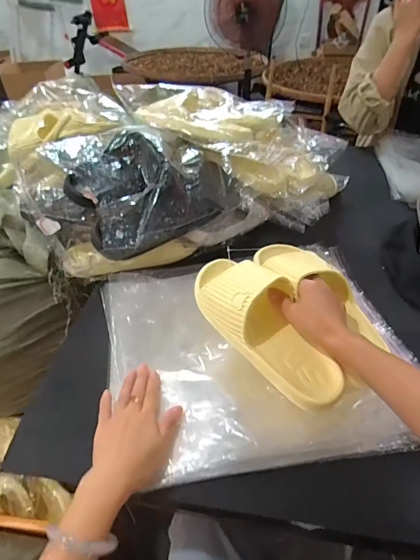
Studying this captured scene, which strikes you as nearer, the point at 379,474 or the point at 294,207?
the point at 379,474

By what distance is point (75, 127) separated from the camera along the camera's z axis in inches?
30.02

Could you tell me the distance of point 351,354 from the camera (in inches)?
16.25

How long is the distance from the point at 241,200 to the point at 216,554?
0.590 m

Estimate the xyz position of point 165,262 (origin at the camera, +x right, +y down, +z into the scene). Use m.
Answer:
(-0.084, -0.034, 0.702)

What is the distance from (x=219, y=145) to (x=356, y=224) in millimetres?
355

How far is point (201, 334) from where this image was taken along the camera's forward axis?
555 mm

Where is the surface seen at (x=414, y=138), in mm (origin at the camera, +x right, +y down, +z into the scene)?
(565, -393, 1034)

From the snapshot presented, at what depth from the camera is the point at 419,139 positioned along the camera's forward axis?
102.8 centimetres

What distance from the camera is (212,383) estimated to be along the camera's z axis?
496mm

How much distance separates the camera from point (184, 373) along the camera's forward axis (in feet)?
1.674

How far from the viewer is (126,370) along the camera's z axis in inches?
20.34

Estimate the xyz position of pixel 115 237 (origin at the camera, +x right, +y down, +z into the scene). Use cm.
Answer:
(-15.0, -6.8, 58.8)

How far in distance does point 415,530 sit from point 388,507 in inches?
1.21

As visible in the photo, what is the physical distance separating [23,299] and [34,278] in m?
0.044

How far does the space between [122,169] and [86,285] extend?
23.5cm

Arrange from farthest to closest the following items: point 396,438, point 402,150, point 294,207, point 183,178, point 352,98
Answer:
point 352,98 → point 402,150 → point 294,207 → point 183,178 → point 396,438

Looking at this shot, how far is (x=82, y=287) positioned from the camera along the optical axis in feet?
2.370

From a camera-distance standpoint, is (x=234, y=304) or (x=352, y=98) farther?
(x=352, y=98)

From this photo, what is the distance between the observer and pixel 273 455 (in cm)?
42.7

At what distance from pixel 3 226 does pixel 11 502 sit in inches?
21.55

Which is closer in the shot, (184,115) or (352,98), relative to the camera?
(184,115)

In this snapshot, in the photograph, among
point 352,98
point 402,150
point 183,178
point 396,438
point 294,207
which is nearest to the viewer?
point 396,438
